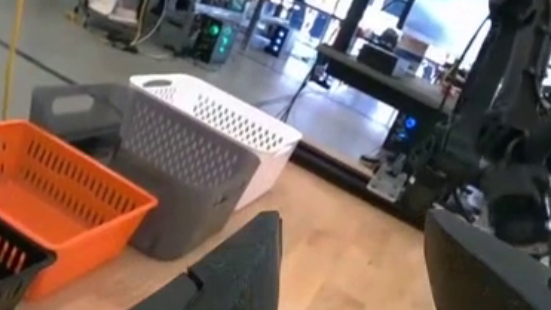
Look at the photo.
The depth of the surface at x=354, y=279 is 52.2 cm.
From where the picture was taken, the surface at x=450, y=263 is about 8.9 cm away.
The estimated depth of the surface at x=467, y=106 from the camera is 70.5 cm.
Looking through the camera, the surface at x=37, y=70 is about 314.4 cm away.
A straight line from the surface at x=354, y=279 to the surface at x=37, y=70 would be 314.5 cm long.
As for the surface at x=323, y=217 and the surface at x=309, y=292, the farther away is the surface at x=323, y=217.
